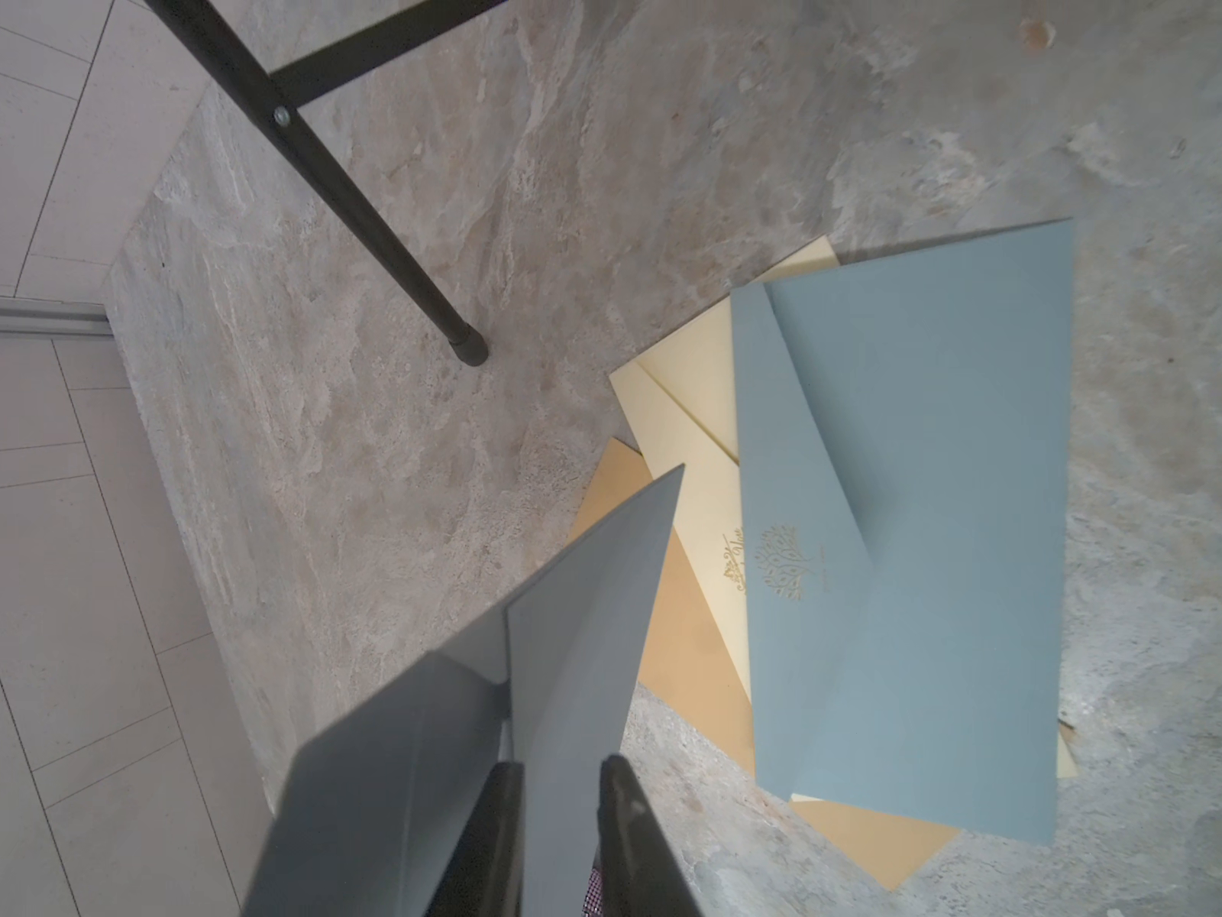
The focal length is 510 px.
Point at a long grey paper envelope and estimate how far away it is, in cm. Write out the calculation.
Location: (925, 338)
Edges: (918, 251), (918, 818)
Size in pixels = 818 - 251 = 567 px
Actual size: about 22.8 cm
Distance from the camera = focal length * actual size / size in pixels = 510 * 22.8 / 567 = 20.5 cm
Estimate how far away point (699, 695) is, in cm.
28.3
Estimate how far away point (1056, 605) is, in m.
0.194
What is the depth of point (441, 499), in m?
0.365
